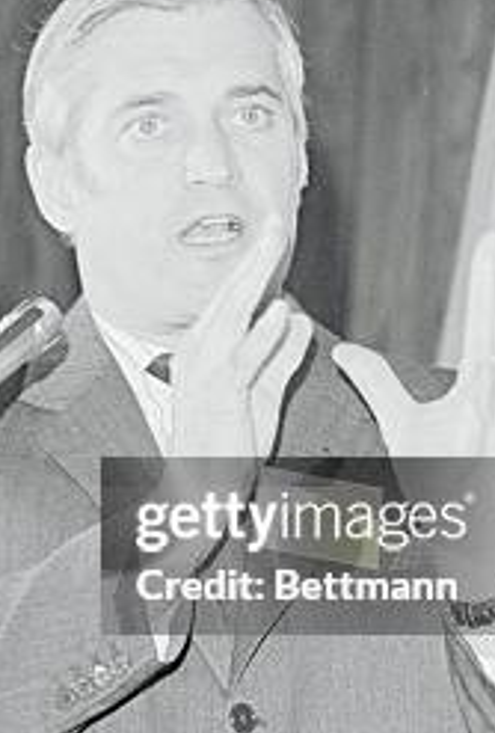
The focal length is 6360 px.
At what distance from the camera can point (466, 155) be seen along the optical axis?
7.23 metres

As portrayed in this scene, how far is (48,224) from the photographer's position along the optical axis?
22.0ft

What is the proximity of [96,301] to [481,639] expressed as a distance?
0.54m

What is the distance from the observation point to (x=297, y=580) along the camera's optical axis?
6580 millimetres

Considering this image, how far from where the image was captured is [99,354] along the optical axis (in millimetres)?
6571

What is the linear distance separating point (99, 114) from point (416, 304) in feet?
1.88

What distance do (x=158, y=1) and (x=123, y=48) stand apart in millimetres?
84

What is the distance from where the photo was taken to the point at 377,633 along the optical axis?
6.61m

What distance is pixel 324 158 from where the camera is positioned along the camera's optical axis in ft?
22.6

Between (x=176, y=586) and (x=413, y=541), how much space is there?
268mm

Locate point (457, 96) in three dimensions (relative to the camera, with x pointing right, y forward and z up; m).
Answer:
(0.24, 7.25, 0.31)

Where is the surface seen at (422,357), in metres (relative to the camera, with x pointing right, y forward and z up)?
(0.19, 7.03, 0.01)

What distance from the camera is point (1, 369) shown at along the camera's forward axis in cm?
660

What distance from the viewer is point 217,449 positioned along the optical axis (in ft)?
21.3

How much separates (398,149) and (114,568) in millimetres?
854

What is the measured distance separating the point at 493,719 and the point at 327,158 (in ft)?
2.47

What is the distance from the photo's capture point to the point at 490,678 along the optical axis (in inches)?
255

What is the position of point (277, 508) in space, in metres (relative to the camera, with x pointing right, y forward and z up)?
(0.03, 6.57, -0.15)
